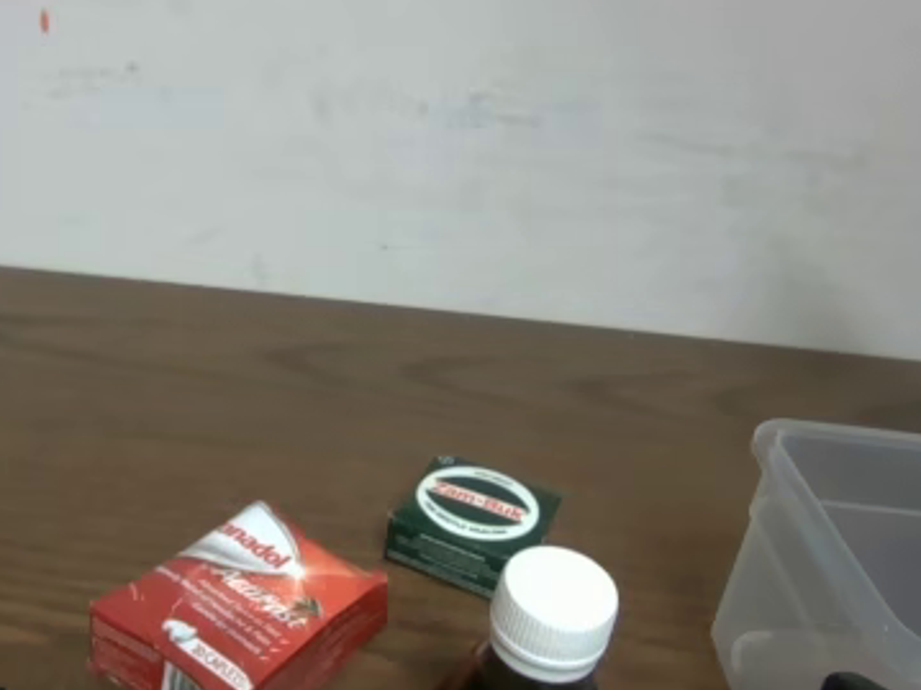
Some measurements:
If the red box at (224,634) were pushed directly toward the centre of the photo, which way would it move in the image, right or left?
right
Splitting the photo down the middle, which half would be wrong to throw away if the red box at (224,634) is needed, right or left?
left
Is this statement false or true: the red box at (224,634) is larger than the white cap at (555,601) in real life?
true
